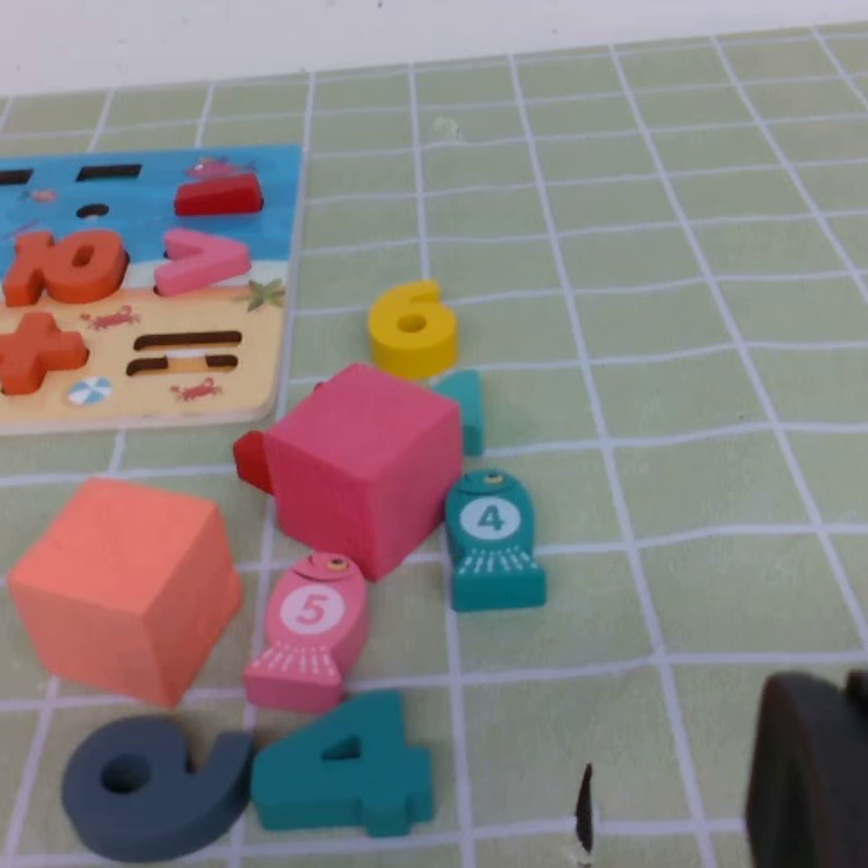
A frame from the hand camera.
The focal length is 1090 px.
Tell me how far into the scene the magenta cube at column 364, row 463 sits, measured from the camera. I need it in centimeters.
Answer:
26.6cm
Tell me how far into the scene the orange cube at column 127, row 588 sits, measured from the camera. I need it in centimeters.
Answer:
24.3cm
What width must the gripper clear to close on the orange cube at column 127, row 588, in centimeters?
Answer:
5.4cm
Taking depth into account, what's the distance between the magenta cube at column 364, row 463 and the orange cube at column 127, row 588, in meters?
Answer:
0.063m
